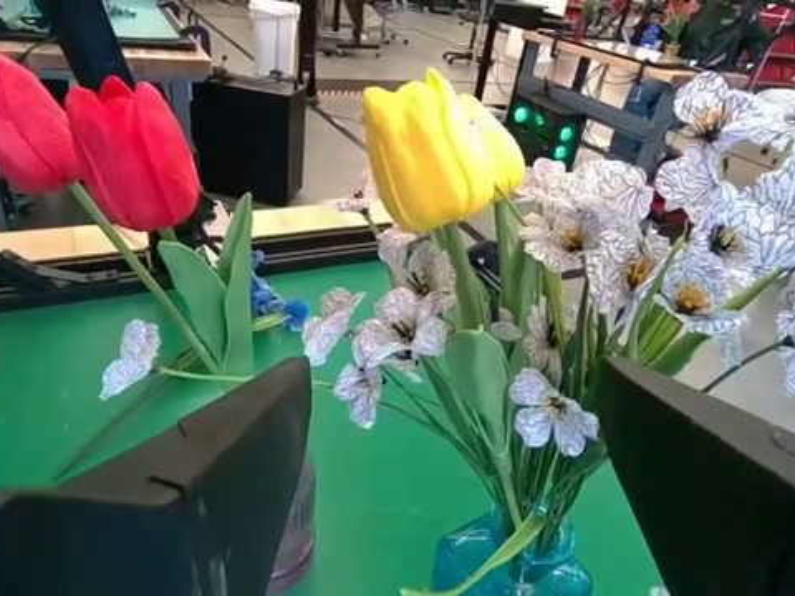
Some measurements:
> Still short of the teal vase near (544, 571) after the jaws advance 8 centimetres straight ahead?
yep
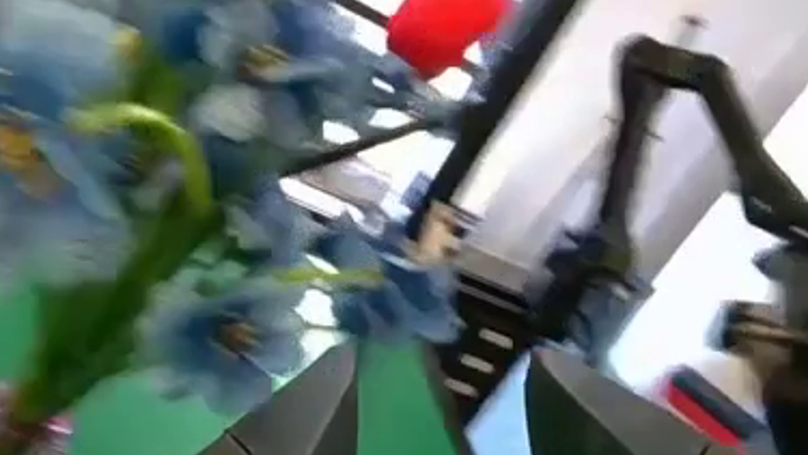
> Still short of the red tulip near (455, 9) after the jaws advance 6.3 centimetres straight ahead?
yep
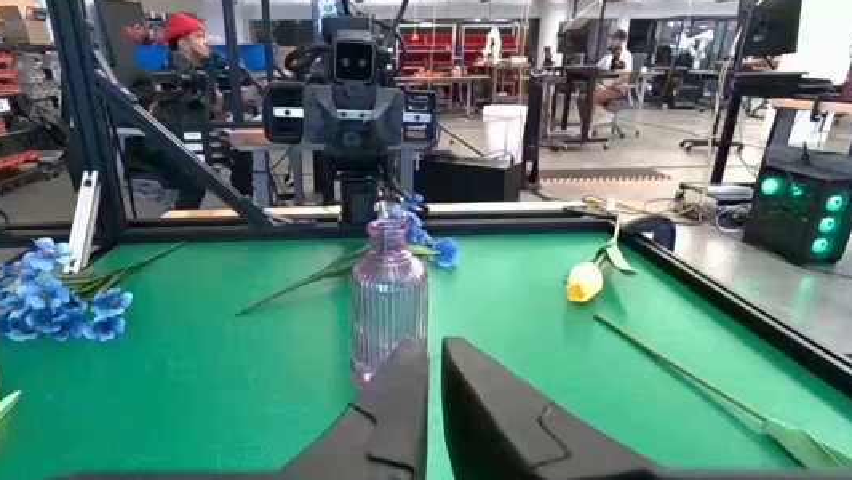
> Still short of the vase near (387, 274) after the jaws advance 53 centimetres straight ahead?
nope
